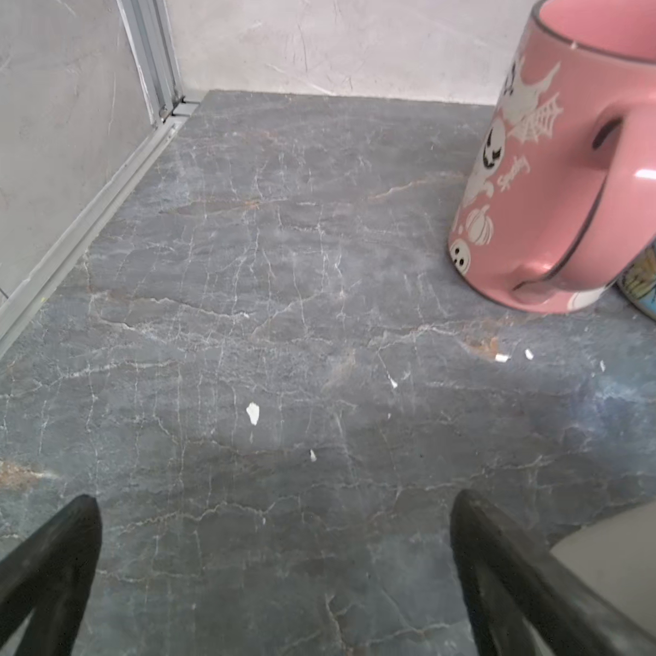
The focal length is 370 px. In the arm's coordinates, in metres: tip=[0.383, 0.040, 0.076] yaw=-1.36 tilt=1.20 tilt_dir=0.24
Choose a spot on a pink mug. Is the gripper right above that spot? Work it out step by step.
Pink mug: pixel (643, 85)
Where the gripper would land: (286, 569)
Offset right in the picture ≈ 0.122 m
Offset up in the picture ≈ 0.101 m
Picture right, in the arm's axes = (cos(yaw), sin(yaw)) = (cos(-1.36), sin(-1.36)) = (0.209, -0.978)
Picture up, in the arm's axes = (-sin(yaw), cos(yaw)) = (0.978, 0.209)
Move = offset right × picture right + offset up × picture up = 0.122 × (0.209, -0.978) + 0.101 × (0.978, 0.209) = (0.124, -0.098) m
Target = tip + move = (0.383, 0.040) + (0.124, -0.098) = (0.507, -0.058) m
Length of the move = √(0.124² + (-0.098)²) = 0.158 m
Lined up (within 0.02 m)? 0.158 ≥ 0.02, so no
